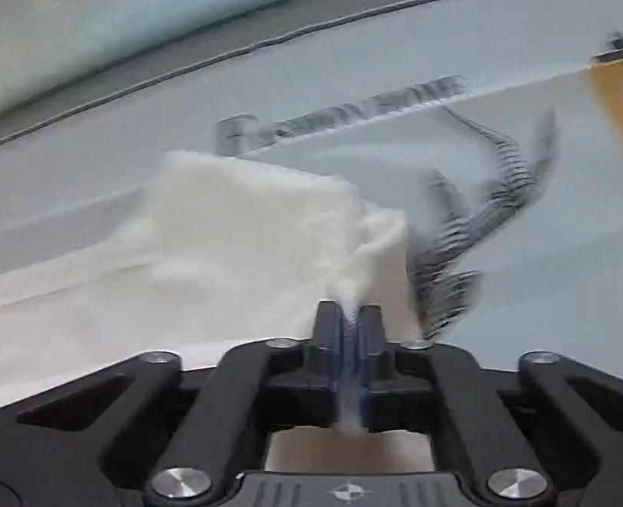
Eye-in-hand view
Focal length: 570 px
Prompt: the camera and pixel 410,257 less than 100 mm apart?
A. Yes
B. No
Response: B

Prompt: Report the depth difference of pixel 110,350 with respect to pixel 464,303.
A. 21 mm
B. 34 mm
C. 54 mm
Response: B

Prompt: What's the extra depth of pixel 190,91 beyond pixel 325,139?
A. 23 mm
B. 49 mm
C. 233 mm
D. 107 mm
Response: B

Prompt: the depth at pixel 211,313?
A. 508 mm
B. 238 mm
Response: B

